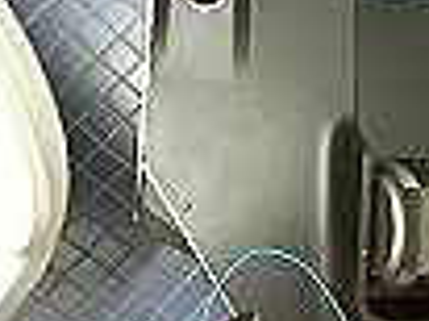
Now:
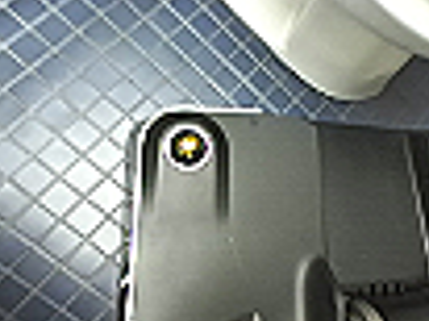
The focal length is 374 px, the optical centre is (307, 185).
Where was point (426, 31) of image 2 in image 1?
out of view
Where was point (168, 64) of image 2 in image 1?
out of view
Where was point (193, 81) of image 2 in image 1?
out of view
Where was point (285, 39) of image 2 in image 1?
out of view
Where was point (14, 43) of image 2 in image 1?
out of view
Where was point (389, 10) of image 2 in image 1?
out of view
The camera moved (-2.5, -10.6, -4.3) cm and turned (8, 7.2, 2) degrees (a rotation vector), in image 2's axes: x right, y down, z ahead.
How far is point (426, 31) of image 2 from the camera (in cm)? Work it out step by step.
In image 1: out of view, so can't triangulate
Depth ≈ 44.9 cm
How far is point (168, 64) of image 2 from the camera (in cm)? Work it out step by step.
In image 1: out of view, so can't triangulate
Depth ≈ 72.1 cm
